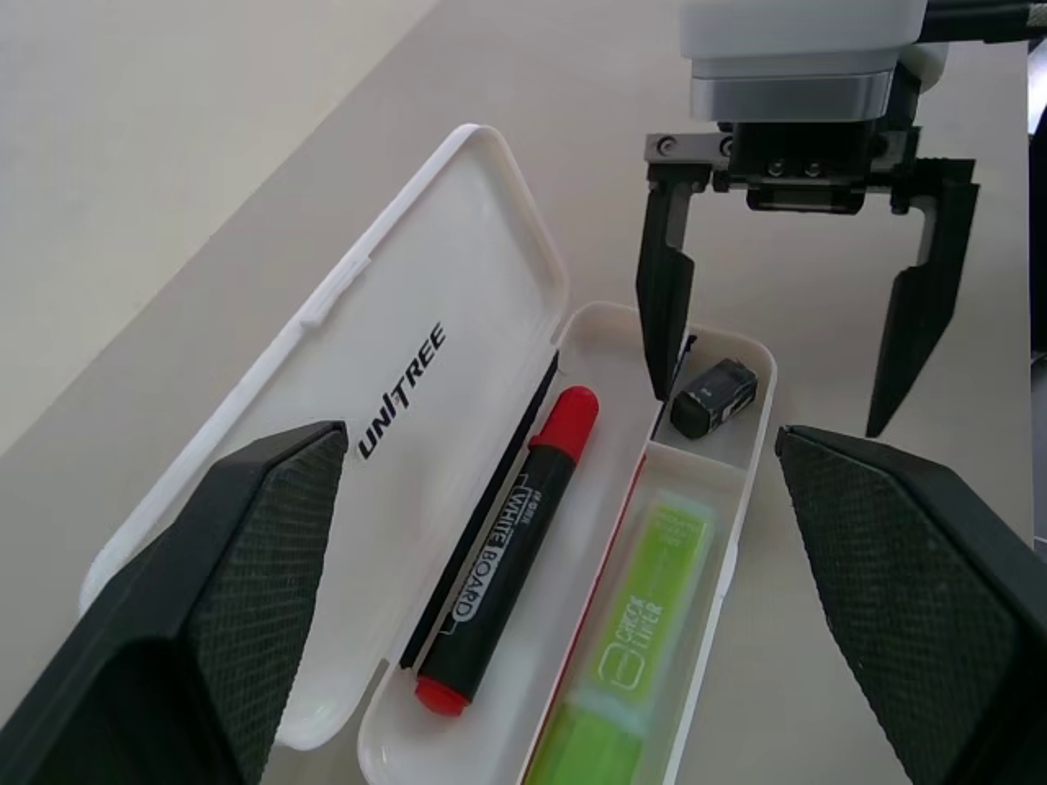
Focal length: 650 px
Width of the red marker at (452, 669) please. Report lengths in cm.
1.7 centimetres
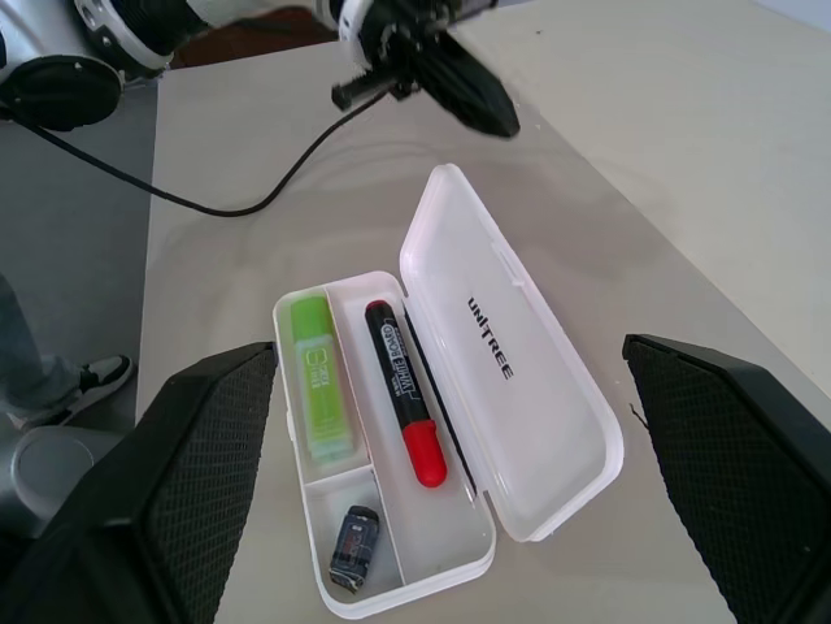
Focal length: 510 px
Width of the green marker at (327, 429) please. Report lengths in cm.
2.2 centimetres
